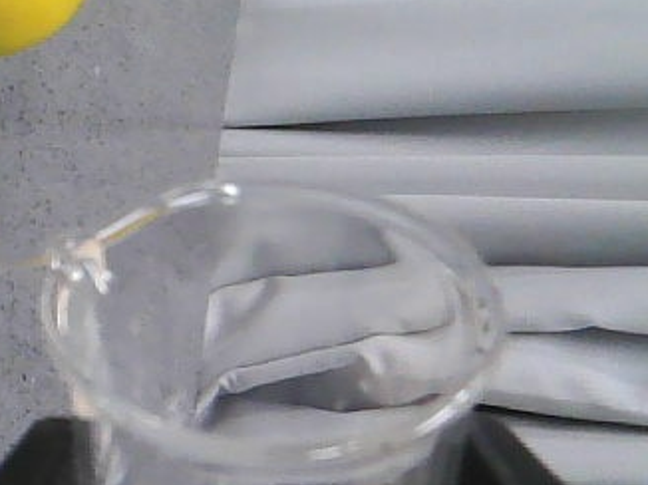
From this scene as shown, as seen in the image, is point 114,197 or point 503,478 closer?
point 503,478

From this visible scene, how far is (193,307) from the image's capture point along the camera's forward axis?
5.08 inches

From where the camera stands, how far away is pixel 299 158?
674 millimetres

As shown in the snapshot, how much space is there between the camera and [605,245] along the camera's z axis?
607 millimetres

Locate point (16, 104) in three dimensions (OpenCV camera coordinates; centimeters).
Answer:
(-13.5, -6.1, 42.2)

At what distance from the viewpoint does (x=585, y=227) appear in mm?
604

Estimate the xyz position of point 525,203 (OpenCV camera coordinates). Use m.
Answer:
(0.125, -0.024, 0.612)

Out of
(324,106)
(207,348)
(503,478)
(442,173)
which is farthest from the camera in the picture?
(324,106)

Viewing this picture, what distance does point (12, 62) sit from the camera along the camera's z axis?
1.372 feet

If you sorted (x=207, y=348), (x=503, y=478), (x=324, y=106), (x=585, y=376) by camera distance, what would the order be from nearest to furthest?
(x=503, y=478), (x=207, y=348), (x=585, y=376), (x=324, y=106)

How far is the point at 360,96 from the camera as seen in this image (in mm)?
677

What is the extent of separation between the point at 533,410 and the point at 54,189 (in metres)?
0.31

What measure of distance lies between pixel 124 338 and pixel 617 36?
23.04 inches

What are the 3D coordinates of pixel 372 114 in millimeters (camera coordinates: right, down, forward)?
(34, -90, 680)

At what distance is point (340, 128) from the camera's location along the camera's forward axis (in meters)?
0.70

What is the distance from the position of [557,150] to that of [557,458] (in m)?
0.20

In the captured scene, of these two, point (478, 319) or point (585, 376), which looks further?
point (585, 376)

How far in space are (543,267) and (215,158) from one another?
0.23 meters

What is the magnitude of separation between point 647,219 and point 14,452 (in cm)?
54.4

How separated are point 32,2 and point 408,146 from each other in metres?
0.41

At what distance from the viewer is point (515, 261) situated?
62.8 centimetres

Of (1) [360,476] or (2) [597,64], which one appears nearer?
(1) [360,476]

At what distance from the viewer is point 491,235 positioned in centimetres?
62.0
